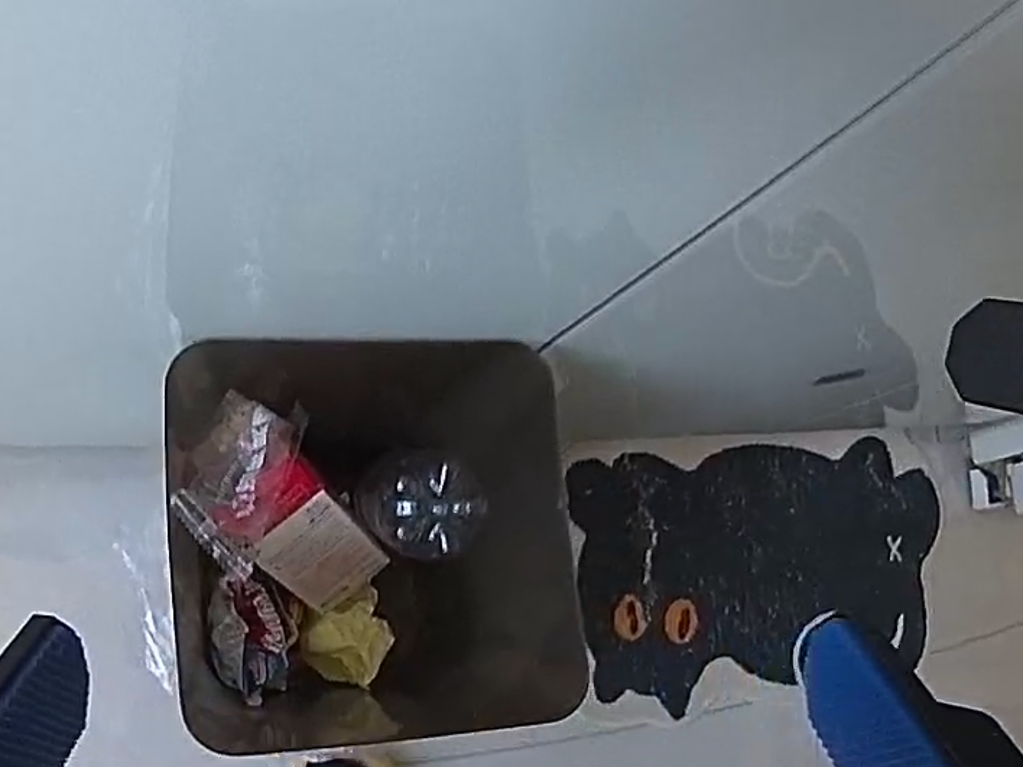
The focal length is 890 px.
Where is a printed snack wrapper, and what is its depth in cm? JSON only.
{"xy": [253, 634], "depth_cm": 51.1}
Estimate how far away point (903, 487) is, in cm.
100.3
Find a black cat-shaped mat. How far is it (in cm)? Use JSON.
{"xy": [756, 562], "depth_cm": 90.8}
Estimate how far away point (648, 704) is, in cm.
82.9
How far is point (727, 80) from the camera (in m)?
0.233
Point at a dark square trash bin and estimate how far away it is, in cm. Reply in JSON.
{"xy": [539, 598], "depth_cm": 46.3}
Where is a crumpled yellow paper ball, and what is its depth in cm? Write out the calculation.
Pixel: (347, 644)
Opposite edges: (308, 665), (389, 625)
Span in pixels = √((389 − 308)² + (665 − 625)²) = 90 px
Actual span ≈ 5.9 cm
Distance = focal length × actual span ÷ span in pixels = 890 × 5.9 ÷ 90 = 58.3 cm
